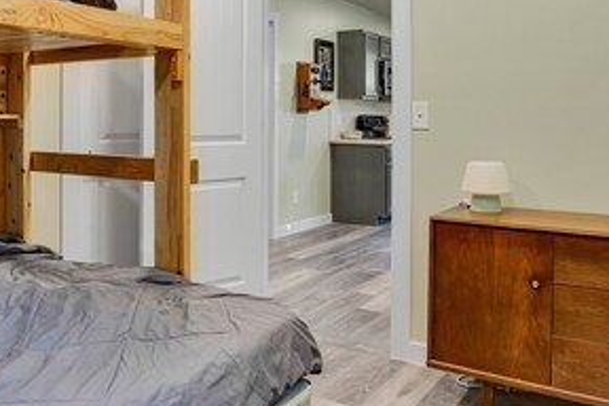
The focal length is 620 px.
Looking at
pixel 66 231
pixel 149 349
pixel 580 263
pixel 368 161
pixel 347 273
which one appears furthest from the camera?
pixel 368 161

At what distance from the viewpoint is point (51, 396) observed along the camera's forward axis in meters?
1.22

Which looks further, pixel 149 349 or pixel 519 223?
pixel 519 223

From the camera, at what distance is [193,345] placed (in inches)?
58.7

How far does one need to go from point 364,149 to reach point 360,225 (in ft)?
2.62

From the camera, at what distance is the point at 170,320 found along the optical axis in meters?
1.63

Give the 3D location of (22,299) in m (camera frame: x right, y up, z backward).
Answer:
(-0.79, -0.27, -1.69)

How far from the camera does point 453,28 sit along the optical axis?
9.67ft

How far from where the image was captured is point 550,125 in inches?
111

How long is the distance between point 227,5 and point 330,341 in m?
1.86

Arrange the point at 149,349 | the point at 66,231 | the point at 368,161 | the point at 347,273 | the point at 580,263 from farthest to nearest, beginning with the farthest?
1. the point at 368,161
2. the point at 347,273
3. the point at 66,231
4. the point at 580,263
5. the point at 149,349

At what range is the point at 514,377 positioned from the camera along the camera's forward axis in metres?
2.53

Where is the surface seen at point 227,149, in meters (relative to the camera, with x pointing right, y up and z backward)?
(-0.42, 0.29, -3.25)

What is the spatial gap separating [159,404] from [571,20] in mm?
2339

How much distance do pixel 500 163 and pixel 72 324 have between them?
1885 mm

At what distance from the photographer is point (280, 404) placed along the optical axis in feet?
5.49

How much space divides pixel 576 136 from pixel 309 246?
10.4ft

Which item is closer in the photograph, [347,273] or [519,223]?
[519,223]

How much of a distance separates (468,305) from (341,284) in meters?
1.97

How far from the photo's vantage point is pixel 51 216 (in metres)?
2.85

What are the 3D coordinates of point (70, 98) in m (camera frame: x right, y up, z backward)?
(-1.12, 0.50, -2.81)

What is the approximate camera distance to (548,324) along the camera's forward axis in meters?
2.46
